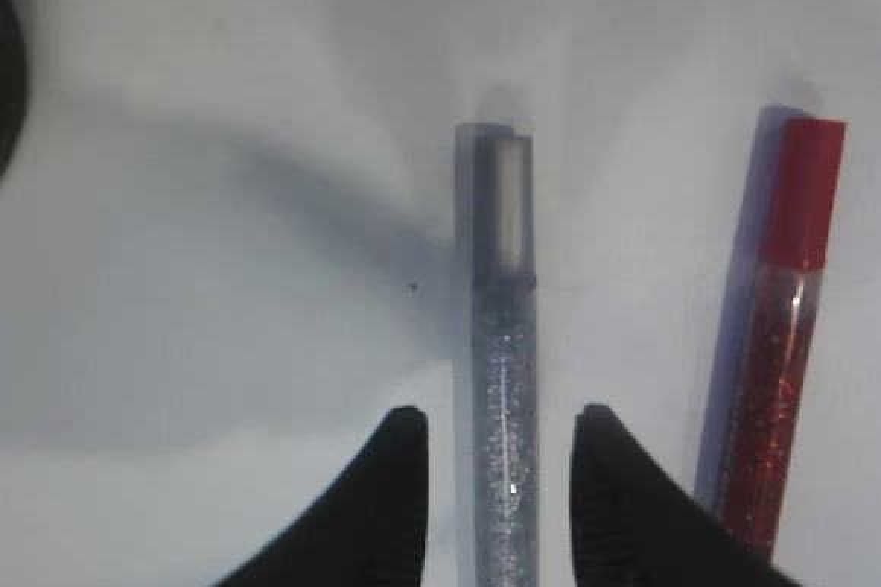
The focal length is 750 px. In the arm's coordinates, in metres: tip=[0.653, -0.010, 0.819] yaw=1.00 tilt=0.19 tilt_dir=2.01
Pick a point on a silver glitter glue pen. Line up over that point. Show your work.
Silver glitter glue pen: at (502, 422)
Going straight down, the gripper lands at: (478, 367)
Gap right in the picture ≈ 0.006 m
Gap up in the picture ≈ -0.013 m
Picture right, in the arm's axes = (cos(yaw), sin(yaw)) = (cos(1.00), sin(1.00)) = (0.540, 0.841)
Picture up, in the arm's axes = (-sin(yaw), cos(yaw)) = (-0.841, 0.540)
Move = gap right · picture right + gap up · picture up = 0.006 · (0.540, 0.841) + (-0.013) · (-0.841, 0.540) = (0.014, -0.002) m
New position = tip + move = (0.653, -0.010) + (0.014, -0.002) = (0.667, -0.012) m
Length of the move = √(0.014² + (-0.002)²) = 0.014 m
Lined up to begin with (within 0.02 m)? 0.014 < 0.02, so yes
